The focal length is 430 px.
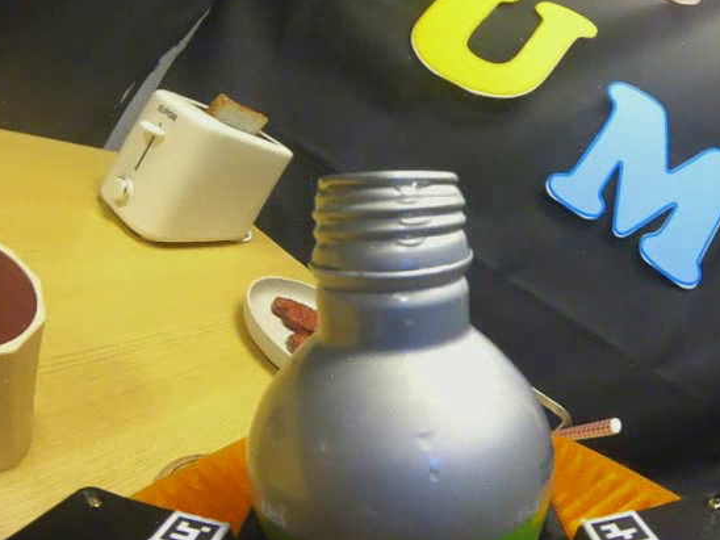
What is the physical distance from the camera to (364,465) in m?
0.07

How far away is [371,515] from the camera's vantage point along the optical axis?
0.211ft

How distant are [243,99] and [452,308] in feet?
2.67

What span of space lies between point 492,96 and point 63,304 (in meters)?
0.66

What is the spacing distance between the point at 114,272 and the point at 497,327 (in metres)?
0.52

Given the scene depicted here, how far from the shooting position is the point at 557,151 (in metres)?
0.59

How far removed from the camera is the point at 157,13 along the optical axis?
749 mm

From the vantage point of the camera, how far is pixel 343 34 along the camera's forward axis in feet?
2.26

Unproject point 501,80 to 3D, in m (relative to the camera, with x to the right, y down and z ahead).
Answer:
(0.224, -0.353, 0.611)

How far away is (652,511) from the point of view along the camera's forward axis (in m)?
0.06

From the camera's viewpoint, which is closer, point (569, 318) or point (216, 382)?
point (216, 382)

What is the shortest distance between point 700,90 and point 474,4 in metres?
0.45

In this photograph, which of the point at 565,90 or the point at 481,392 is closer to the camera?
the point at 481,392

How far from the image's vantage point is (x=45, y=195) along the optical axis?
41.5cm

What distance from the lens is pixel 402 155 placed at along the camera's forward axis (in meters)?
0.66

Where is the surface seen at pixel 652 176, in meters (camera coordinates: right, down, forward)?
(0.456, -0.166, 0.549)

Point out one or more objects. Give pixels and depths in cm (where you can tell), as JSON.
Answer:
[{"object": "bench", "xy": [124, 344], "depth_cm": 29.2}, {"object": "cream toaster", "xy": [192, 172], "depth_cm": 41.8}, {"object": "bottle", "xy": [397, 448], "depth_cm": 6.7}, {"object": "small white dish", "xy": [272, 310], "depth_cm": 42.6}, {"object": "thin striped stick", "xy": [587, 430], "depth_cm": 26.2}, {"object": "orange coaster", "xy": [598, 488]}]

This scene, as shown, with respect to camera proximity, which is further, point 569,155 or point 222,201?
point 569,155
